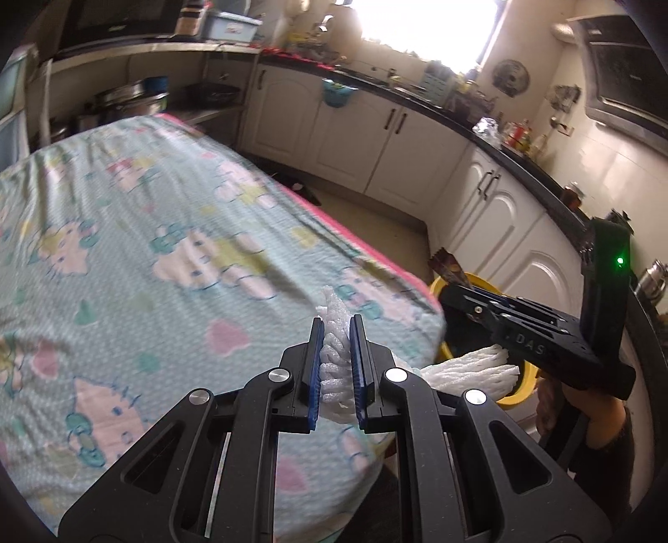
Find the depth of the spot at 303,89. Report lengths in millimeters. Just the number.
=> 1160
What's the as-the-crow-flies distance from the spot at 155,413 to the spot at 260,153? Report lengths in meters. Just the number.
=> 1.611
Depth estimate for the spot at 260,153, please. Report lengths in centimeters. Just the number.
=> 147.0
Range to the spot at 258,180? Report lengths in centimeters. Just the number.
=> 35.8
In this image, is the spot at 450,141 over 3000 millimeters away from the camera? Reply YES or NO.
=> NO
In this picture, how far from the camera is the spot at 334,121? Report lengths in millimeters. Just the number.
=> 1258
